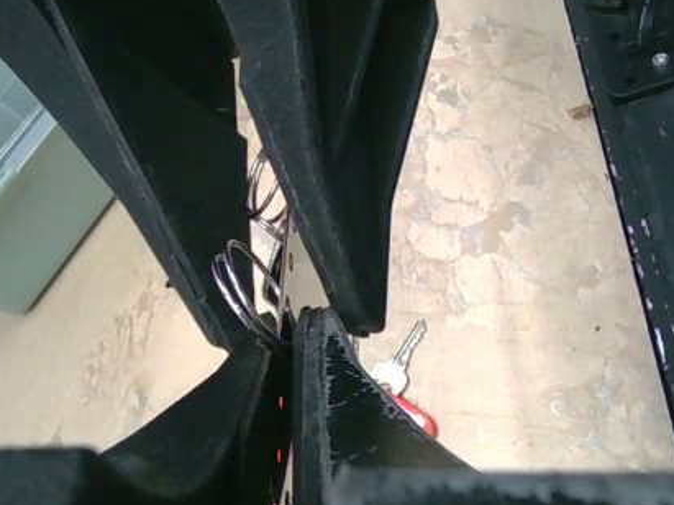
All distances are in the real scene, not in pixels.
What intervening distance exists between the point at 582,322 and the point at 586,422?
0.055m

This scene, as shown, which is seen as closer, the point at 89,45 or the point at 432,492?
the point at 432,492

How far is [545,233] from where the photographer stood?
429 mm

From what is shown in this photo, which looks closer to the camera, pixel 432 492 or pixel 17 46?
pixel 432 492

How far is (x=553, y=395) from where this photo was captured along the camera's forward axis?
383 millimetres

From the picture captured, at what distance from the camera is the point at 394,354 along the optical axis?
0.441m

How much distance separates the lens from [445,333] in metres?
0.431

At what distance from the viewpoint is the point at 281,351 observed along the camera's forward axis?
13.3 cm

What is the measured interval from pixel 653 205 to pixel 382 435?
359 millimetres

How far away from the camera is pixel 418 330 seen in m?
0.439

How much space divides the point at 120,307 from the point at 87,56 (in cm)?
48.5

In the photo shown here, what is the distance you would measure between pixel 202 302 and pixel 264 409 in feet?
0.143

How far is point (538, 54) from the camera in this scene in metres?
0.494

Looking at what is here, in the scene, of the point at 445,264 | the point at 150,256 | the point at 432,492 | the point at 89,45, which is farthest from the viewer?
the point at 150,256

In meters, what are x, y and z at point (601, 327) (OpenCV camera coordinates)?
(0.144, 0.040, 0.387)

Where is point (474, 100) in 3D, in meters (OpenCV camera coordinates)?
(0.100, -0.110, 0.504)

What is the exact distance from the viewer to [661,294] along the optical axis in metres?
0.377

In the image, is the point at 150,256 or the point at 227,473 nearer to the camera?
the point at 227,473

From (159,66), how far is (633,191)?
1.112 ft

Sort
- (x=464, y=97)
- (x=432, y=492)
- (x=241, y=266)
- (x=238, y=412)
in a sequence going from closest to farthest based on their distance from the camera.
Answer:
(x=432, y=492)
(x=238, y=412)
(x=241, y=266)
(x=464, y=97)

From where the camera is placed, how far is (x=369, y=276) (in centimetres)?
14.4

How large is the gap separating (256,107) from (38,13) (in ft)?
0.140

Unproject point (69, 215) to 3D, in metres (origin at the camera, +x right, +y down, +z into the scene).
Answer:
(-0.237, -0.033, 0.622)
